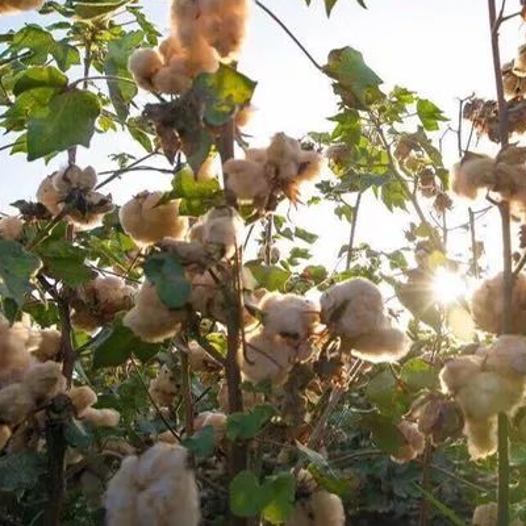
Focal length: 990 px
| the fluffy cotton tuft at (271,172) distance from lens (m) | 0.811 |
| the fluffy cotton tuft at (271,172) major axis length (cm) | 8.1 |
